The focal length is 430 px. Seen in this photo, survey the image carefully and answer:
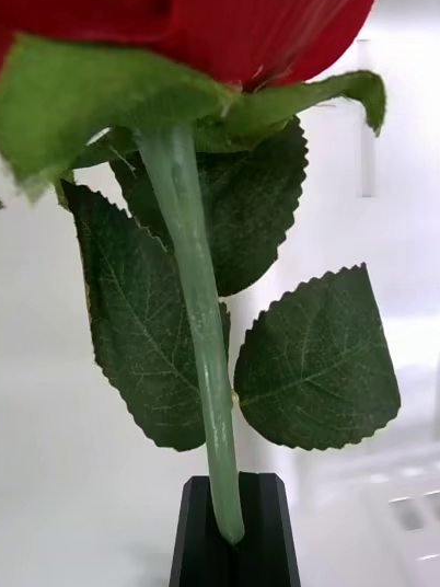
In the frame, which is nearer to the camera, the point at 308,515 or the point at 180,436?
the point at 180,436

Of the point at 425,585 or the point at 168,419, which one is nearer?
the point at 168,419

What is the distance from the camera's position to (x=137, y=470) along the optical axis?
0.290m

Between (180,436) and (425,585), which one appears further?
(425,585)

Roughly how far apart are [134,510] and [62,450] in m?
0.070

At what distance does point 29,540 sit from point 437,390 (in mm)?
296

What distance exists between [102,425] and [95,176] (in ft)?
0.502

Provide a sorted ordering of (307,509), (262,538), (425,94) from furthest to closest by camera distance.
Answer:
(307,509), (425,94), (262,538)

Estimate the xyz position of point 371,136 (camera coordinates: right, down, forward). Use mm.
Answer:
(76, -79, 210)

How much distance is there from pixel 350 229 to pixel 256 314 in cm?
7.0

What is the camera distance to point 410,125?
210 mm

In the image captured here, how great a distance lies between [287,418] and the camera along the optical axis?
9.1cm

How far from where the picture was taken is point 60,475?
286 mm

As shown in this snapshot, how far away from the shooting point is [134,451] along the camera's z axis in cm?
28.3

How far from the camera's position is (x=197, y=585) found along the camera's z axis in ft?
0.252

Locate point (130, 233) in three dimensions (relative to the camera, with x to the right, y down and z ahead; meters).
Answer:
(-0.018, -0.012, 0.085)

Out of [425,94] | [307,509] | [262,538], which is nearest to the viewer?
[262,538]

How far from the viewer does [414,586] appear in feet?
0.829

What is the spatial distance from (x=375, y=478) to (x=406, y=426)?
44 millimetres

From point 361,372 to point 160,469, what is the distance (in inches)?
9.38

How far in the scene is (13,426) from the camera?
0.875 feet

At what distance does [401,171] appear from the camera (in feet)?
0.717

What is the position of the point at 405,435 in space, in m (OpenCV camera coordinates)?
(0.125, 0.095, 0.290)
